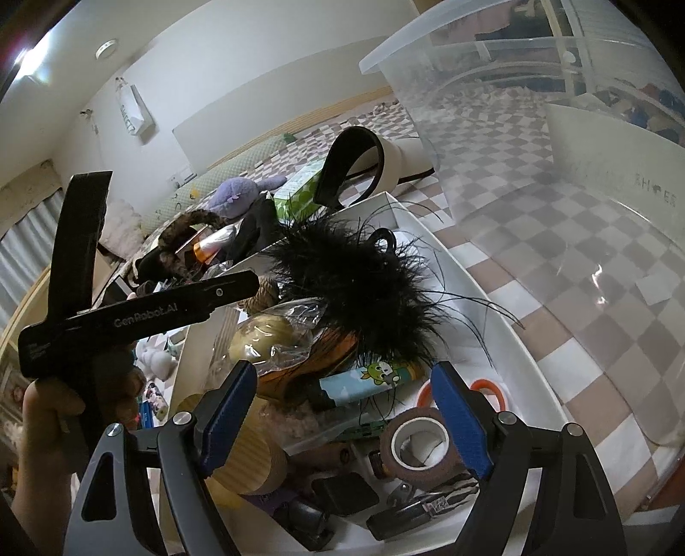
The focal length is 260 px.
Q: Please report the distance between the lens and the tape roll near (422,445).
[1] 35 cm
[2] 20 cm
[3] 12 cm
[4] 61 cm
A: 3
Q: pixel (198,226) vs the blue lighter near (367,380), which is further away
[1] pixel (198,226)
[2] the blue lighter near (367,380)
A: 1
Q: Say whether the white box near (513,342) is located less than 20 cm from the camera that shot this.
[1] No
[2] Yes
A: 2
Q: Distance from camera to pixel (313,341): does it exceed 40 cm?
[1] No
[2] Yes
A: 1
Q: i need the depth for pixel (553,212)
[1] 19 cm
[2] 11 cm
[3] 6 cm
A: 2
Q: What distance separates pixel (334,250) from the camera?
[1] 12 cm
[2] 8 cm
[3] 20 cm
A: 3
